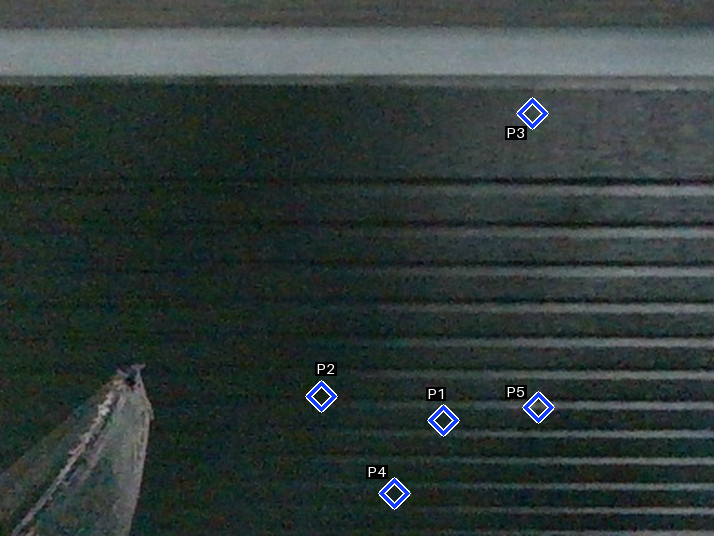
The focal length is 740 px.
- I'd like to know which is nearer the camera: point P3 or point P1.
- point P3
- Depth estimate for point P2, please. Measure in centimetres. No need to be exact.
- roughly 39 cm
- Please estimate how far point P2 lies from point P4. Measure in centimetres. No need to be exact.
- roughly 8 cm
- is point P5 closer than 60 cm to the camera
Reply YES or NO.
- YES
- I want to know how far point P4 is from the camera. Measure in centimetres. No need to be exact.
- roughly 43 cm
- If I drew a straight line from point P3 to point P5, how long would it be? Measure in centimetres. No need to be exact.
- roughly 17 cm
